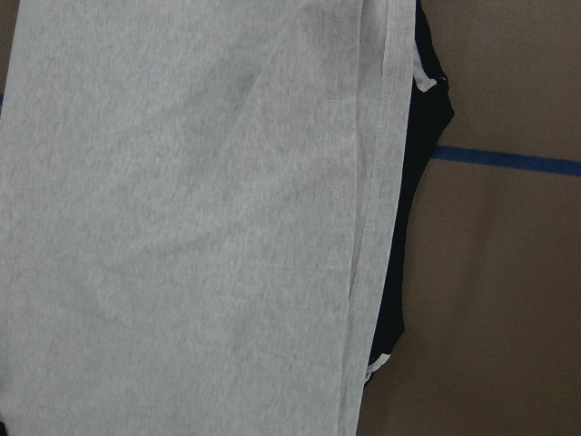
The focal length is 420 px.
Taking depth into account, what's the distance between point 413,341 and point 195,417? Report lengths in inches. approx. 7.0 inches
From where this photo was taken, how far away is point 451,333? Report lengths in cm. approx. 29.6 centimetres
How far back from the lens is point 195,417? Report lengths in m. approx. 0.328 metres
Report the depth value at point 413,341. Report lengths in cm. approx. 30.1 centimetres
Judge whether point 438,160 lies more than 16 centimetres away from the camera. yep
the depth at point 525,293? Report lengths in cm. approx. 28.6 centimetres
